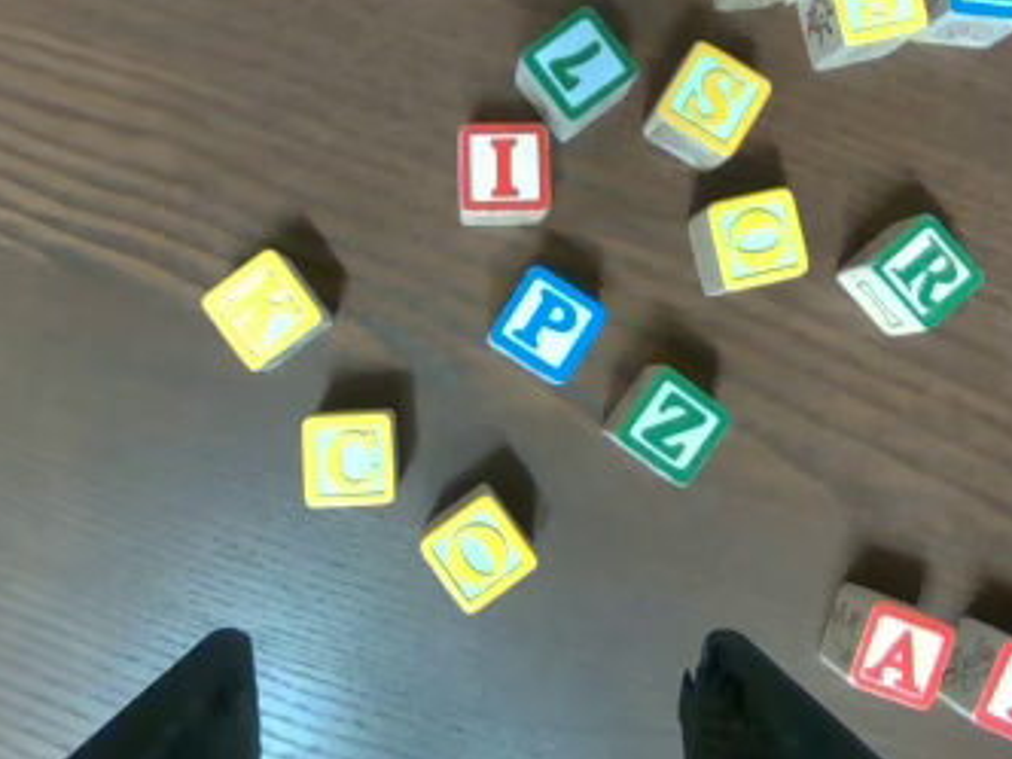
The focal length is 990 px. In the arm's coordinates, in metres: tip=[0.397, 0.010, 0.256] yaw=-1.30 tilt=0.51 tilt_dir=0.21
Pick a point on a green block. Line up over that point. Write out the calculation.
Green block: pixel (672, 419)
Going straight down, the gripper lands at: (438, 474)
Offset right in the picture ≈ 0.077 m
Offset up in the picture ≈ 0.021 m
Picture right, in the arm's axes = (cos(yaw), sin(yaw)) = (cos(-1.30), sin(-1.30)) = (0.267, -0.964)
Picture up, in the arm's axes = (-sin(yaw), cos(yaw)) = (0.964, 0.267)
Move = offset right × picture right + offset up × picture up = 0.077 × (0.267, -0.964) + 0.021 × (0.964, 0.267) = (0.041, -0.069) m
Goal = tip + move = (0.397, 0.010) + (0.041, -0.069) = (0.438, -0.059) m
Length of the move = √(0.041² + (-0.069)²) = 0.080 m
Already lined up (within 0.02 m)? 0.080 ≥ 0.02, so no
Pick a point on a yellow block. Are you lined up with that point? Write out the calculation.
Yellow block: pixel (480, 556)
Going straight down, the gripper lands at: (438, 474)
Offset right in the picture ≈ 0.014 m
Offset up in the picture ≈ -0.025 m
Picture right, in the arm's axes = (cos(yaw), sin(yaw)) = (cos(-1.30), sin(-1.30)) = (0.267, -0.964)
Picture up, in the arm's axes = (-sin(yaw), cos(yaw)) = (0.964, 0.267)
Move = offset right × picture right + offset up × picture up = 0.014 × (0.267, -0.964) + (-0.025) × (0.964, 0.267) = (-0.020, -0.020) m
Goal = tip + move = (0.397, 0.010) + (-0.020, -0.020) = (0.377, -0.010) m
Length of the move = √((-0.020)² + (-0.020)²) = 0.028 m
Lined up (within 0.02 m)? 0.028 ≥ 0.02, so no
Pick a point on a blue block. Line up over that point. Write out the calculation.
Blue block: pixel (550, 324)
Going straight down, the gripper lands at: (438, 474)
Offset right in the picture ≈ 0.037 m
Offset up in the picture ≈ 0.052 m
Picture right, in the arm's axes = (cos(yaw), sin(yaw)) = (cos(-1.30), sin(-1.30)) = (0.267, -0.964)
Picture up, in the arm's axes = (-sin(yaw), cos(yaw)) = (0.964, 0.267)
Move = offset right × picture right + offset up × picture up = 0.037 × (0.267, -0.964) + 0.052 × (0.964, 0.267) = (0.060, -0.022) m
Goal = tip + move = (0.397, 0.010) + (0.060, -0.022) = (0.457, -0.012) m
Length of the move = √(0.060² + (-0.022)²) = 0.064 m
Already lined up (within 0.02 m)? 0.064 ≥ 0.02, so no
